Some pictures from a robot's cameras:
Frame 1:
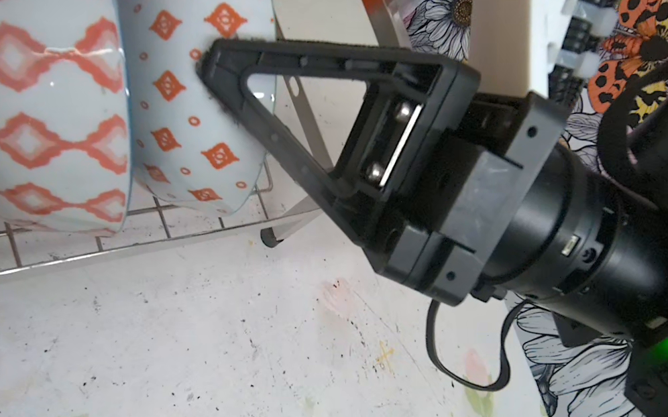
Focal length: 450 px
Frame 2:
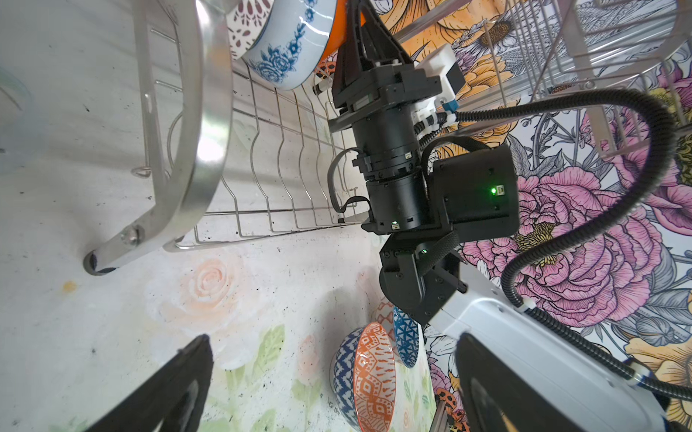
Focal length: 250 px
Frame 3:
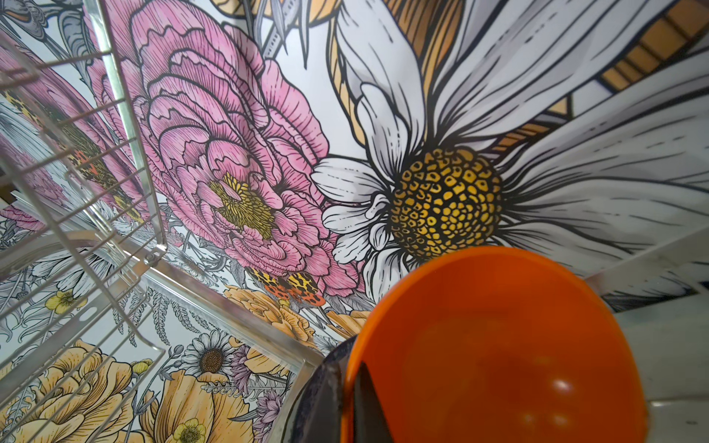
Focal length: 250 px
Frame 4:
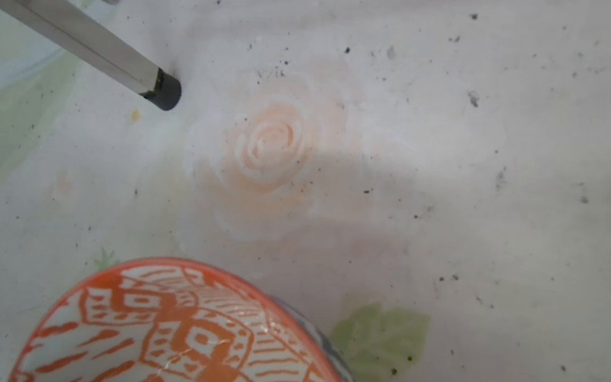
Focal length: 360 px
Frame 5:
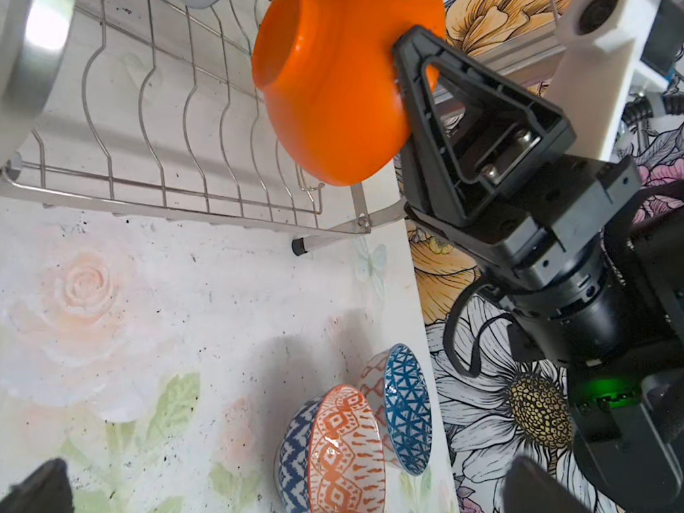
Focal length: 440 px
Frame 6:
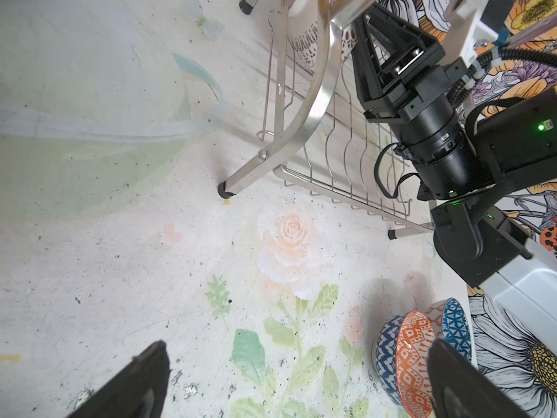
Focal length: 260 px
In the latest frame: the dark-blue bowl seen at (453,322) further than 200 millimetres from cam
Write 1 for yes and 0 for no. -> 1
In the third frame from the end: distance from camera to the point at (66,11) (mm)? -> 167 millimetres from the camera.
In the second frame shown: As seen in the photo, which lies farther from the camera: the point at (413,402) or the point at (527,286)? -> Looks like the point at (527,286).
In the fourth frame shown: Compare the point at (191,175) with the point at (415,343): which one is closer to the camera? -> It's the point at (415,343).
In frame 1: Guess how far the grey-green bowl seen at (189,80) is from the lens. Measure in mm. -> It's about 160 millimetres away.
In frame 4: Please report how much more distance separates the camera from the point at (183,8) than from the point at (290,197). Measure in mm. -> 59 millimetres farther.
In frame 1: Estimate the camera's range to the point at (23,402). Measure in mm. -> About 194 millimetres.
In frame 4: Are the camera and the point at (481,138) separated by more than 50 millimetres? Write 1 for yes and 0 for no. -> 1
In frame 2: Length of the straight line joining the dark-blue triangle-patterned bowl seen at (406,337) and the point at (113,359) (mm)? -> Around 426 millimetres, point to point.
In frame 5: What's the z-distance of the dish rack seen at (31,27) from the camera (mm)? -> The camera is 100 millimetres from the dish rack seen at (31,27).
